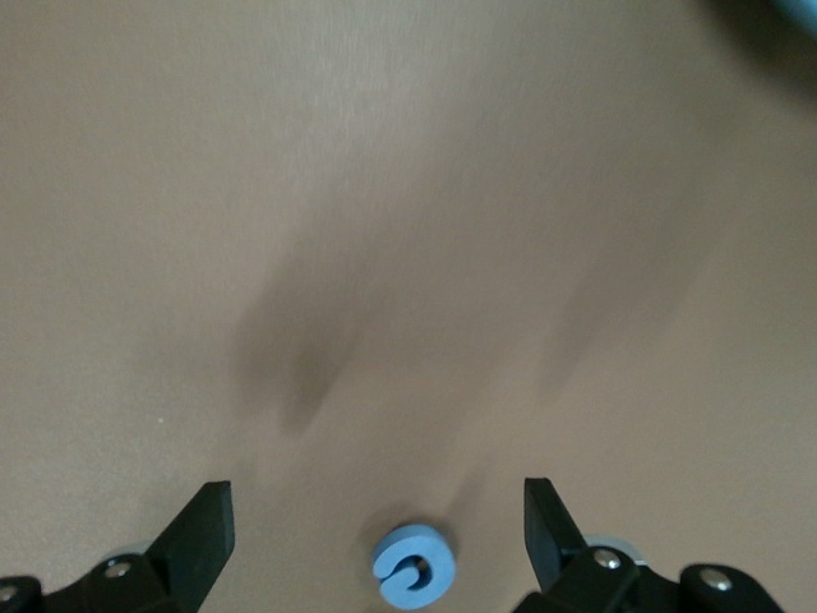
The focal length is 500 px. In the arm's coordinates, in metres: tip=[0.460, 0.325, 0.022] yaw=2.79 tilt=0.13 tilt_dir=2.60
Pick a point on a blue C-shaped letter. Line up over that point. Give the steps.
Blue C-shaped letter: at (412, 584)
Spot straight below the gripper: (373, 453)
Error right in the picture ≈ 0.015 m
Error up in the picture ≈ -0.055 m
Picture right, in the arm's axes = (cos(yaw), sin(yaw)) = (cos(2.79), sin(2.79)) = (-0.939, 0.344)
Picture up, in the arm's axes = (-sin(yaw), cos(yaw)) = (-0.344, -0.939)
Move = error right × picture right + error up × picture up = 0.015 × (-0.939, 0.344) + (-0.055) × (-0.344, -0.939) = (0.005, 0.057) m
Goal = tip + move = (0.460, 0.325) + (0.005, 0.057) = (0.465, 0.382) m
Length of the move = √(0.005² + 0.057²) = 0.057 m
Already lined up (within 0.02 m)? 0.057 ≥ 0.02, so no
